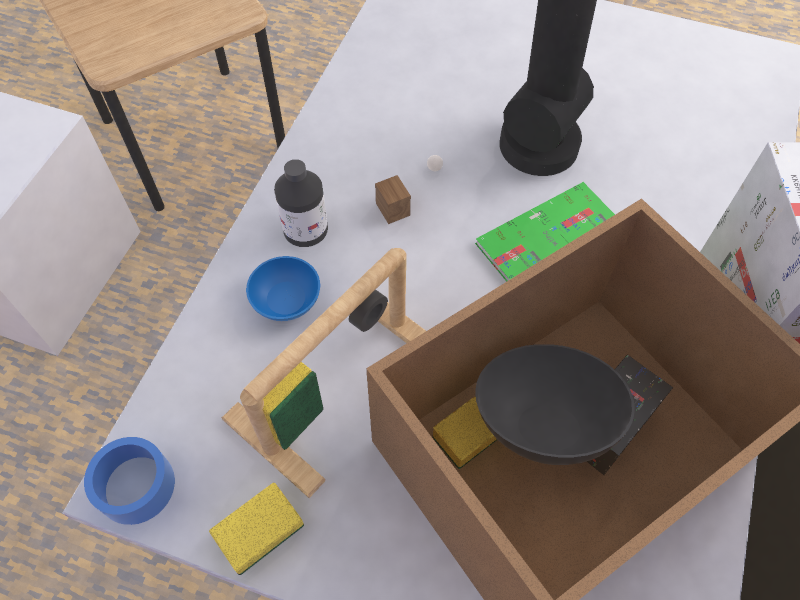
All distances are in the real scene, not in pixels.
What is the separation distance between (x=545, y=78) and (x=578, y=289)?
1.041ft

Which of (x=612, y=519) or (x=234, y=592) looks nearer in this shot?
(x=612, y=519)

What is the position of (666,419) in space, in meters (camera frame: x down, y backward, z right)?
(0.159, -0.987, 0.354)

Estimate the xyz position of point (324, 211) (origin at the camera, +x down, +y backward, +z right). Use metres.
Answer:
(-0.131, -1.100, -0.112)

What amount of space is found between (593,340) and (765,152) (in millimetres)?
335

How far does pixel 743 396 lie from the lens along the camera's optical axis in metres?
0.91

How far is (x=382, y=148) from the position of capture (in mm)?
1233

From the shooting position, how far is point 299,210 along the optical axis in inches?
41.44

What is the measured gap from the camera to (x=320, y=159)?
122.0 cm

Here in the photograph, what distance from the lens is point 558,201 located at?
1.16 metres

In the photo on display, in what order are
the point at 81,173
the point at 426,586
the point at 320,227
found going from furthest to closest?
the point at 81,173 > the point at 320,227 > the point at 426,586

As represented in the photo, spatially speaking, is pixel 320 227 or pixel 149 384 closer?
pixel 149 384

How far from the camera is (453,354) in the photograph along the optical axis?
87.7cm

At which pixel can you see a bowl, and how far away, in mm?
[283,288], 1088 mm

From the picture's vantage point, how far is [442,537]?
89.7 centimetres

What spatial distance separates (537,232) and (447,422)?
350 mm

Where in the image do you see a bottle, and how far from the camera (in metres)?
(301, 205), 1.045 metres

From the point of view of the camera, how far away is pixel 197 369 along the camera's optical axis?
3.362 ft

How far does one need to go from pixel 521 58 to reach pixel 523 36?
5.9cm
